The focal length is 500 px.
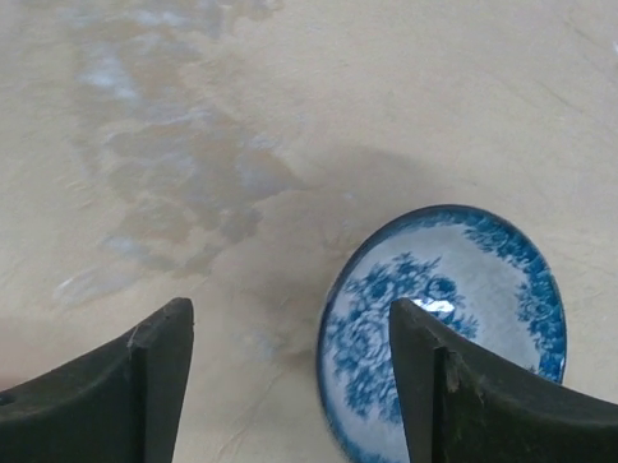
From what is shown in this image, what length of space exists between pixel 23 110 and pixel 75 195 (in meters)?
0.039

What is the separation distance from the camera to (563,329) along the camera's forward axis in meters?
0.222

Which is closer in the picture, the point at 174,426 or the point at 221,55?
the point at 174,426

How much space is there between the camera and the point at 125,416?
8.7cm

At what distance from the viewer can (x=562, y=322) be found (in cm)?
22.3

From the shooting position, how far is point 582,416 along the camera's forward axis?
63mm

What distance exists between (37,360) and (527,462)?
193mm

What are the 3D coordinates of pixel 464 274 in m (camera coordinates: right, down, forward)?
(0.072, 0.020, 0.235)

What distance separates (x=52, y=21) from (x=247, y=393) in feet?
0.587

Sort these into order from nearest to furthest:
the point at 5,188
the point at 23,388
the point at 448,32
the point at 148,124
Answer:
the point at 23,388 < the point at 5,188 < the point at 148,124 < the point at 448,32

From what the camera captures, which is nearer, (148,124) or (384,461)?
(384,461)

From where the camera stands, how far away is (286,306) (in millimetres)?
234

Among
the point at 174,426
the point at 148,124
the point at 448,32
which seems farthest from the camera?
the point at 448,32

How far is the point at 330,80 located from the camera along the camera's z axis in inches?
9.74

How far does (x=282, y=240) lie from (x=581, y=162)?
193 millimetres

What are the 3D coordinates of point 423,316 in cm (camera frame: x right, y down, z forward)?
(2.8, 2.1, 12.5)

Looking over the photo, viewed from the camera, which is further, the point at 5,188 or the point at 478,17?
the point at 478,17

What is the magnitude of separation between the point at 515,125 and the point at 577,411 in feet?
0.815

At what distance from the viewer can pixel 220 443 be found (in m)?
0.220

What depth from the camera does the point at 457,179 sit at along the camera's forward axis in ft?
0.890

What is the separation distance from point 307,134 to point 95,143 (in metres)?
0.095

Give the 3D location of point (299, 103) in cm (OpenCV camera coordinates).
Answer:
(-0.5, -6.0, 24.1)

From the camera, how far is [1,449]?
51mm
